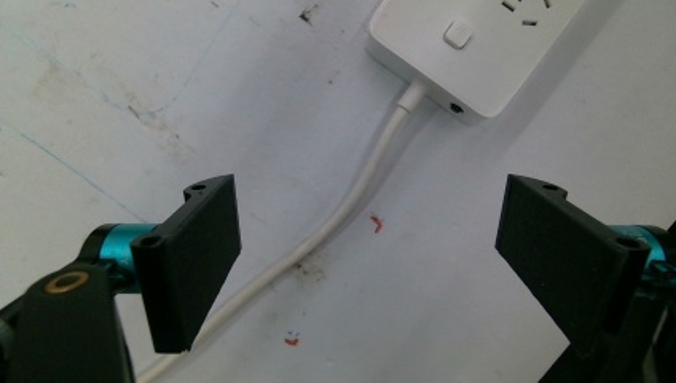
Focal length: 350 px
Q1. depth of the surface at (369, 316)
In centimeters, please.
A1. 22.5

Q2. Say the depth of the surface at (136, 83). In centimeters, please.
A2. 22.3

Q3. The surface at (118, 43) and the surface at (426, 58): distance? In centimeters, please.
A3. 19.4

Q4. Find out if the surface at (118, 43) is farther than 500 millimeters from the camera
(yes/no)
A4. no

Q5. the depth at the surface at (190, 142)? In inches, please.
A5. 8.8

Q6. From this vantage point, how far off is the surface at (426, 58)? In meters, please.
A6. 0.184

